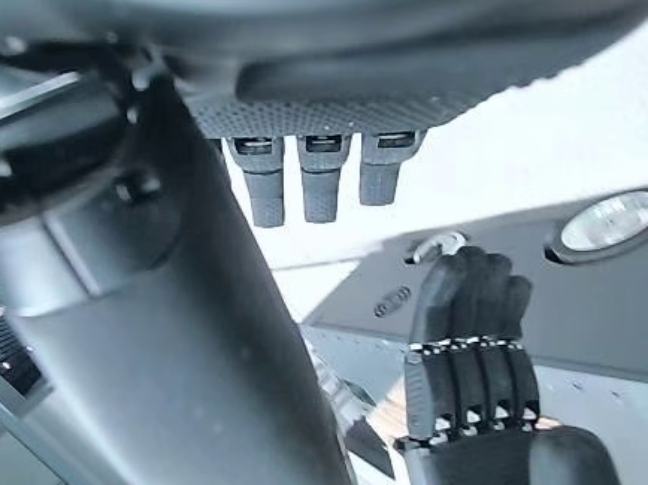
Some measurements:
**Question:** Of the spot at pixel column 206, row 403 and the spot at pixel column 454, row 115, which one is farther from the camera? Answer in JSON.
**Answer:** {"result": "spot at pixel column 454, row 115"}

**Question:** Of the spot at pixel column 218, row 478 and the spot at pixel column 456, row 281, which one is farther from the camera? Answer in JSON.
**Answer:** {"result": "spot at pixel column 456, row 281"}

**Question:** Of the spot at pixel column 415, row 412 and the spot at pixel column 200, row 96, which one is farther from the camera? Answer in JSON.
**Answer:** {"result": "spot at pixel column 415, row 412"}

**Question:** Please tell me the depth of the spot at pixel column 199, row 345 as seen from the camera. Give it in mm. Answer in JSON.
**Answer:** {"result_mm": 60}

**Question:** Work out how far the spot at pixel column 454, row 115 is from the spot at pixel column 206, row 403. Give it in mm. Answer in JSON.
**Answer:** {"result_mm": 67}

